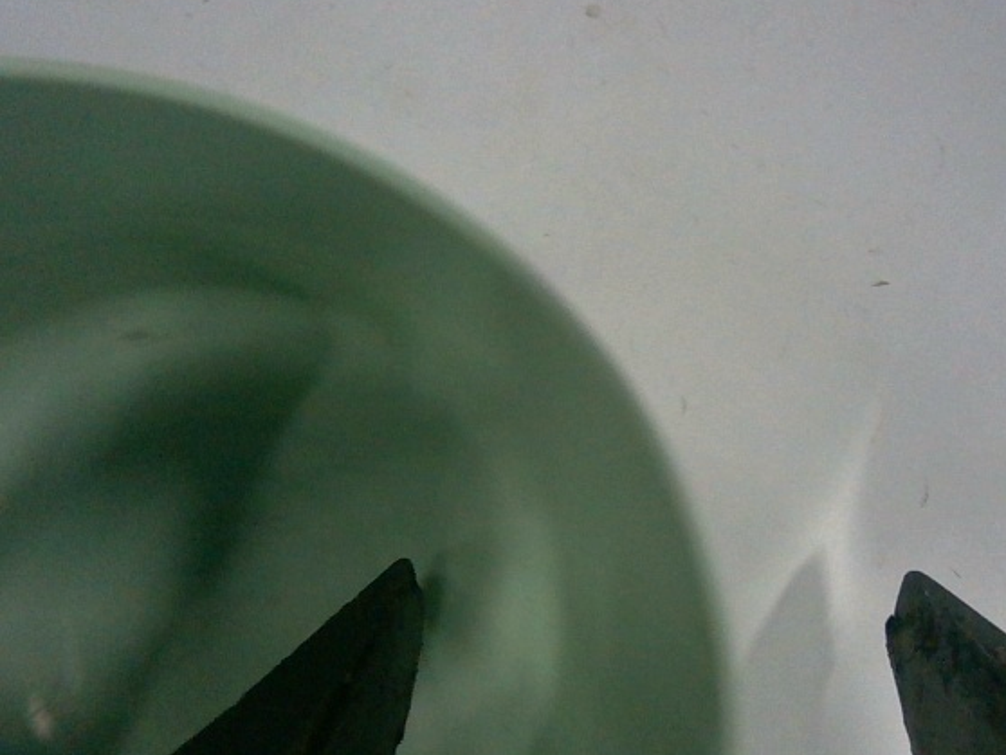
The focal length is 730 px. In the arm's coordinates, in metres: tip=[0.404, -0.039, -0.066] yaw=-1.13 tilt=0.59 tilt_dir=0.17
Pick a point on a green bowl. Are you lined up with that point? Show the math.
Green bowl: at (282, 381)
Where the gripper would land: (642, 578)
Error right in the picture ≈ -0.053 m
Error up in the picture ≈ 0.029 m
Picture right, in the arm's axes = (cos(yaw), sin(yaw)) = (cos(-1.13), sin(-1.13)) = (0.427, -0.904)
Picture up, in the arm's axes = (-sin(yaw), cos(yaw)) = (0.904, 0.427)
Move = error right · picture right + error up · picture up = -0.053 · (0.427, -0.904) + 0.029 · (0.904, 0.427) = (0.004, 0.060) m
New position = tip + move = (0.404, -0.039) + (0.004, 0.060) = (0.408, 0.021) m
Distance to move = √(0.004² + 0.060²) = 0.060 m
Lined up (within 0.02 m)? 0.060 ≥ 0.02, so no
